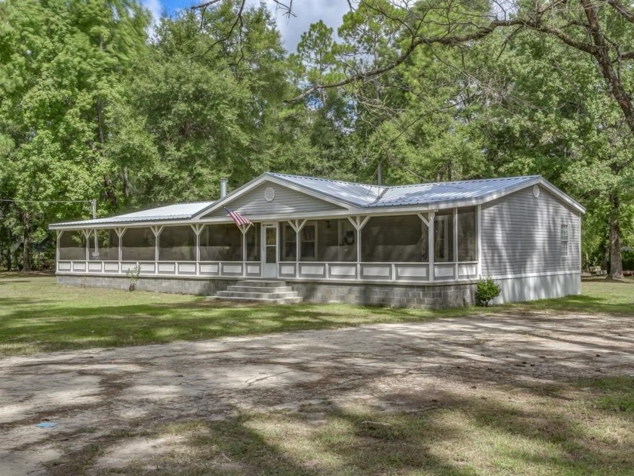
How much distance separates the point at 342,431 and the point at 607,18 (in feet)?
40.8

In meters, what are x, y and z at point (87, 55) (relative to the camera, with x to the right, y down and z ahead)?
(-13.73, -10.93, 36.66)

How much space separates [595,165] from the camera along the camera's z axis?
28469mm

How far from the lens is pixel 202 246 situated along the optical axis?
2469 centimetres

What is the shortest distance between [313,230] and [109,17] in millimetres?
24582

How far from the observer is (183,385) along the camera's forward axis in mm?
7211

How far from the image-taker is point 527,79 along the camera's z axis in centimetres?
2961

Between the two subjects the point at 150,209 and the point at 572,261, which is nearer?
the point at 572,261

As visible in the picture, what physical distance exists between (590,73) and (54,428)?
28.0 meters

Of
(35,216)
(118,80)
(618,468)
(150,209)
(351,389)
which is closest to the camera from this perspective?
(618,468)

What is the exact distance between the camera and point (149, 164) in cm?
3416

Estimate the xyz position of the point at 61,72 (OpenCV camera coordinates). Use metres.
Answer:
(-14.83, -9.57, 35.50)

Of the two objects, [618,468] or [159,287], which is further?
[159,287]

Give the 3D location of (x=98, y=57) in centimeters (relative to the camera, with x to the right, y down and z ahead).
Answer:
(-1334, -1104, 3734)

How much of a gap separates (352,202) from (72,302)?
9.64 metres

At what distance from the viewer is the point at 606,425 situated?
5.28 meters

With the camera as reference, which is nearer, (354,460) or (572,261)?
(354,460)

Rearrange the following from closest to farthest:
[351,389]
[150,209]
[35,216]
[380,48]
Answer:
[351,389] < [380,48] < [150,209] < [35,216]

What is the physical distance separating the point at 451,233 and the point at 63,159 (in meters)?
25.9

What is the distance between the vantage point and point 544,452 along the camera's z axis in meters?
4.56

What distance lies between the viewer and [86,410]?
5.96m

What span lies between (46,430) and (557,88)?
29094 millimetres

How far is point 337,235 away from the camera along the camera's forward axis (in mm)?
21219
